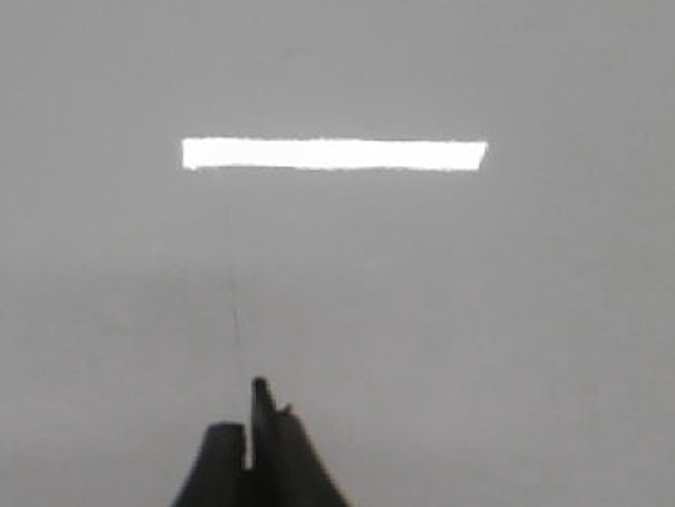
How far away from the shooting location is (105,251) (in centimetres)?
30.3

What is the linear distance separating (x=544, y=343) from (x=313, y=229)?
84 mm

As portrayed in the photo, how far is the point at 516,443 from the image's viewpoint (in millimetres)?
307

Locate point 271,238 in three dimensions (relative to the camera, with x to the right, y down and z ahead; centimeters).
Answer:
(-2.2, -0.5, 30.2)

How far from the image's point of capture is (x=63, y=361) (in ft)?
0.987

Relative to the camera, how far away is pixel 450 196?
0.306 metres

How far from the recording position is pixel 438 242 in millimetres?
306

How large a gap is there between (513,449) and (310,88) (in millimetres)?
137

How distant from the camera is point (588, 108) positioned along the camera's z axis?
311 mm

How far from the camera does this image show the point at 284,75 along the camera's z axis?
0.996 feet

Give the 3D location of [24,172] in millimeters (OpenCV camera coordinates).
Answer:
(-108, -28, 302)

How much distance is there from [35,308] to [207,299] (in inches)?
2.35

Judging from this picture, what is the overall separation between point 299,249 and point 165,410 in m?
0.071

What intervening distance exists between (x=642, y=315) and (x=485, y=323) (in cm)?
5.1

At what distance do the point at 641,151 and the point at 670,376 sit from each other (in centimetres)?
7.4

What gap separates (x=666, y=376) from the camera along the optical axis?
310 millimetres

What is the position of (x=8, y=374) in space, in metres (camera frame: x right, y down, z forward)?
(-0.112, 0.041, 0.300)

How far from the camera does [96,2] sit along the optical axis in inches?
11.87
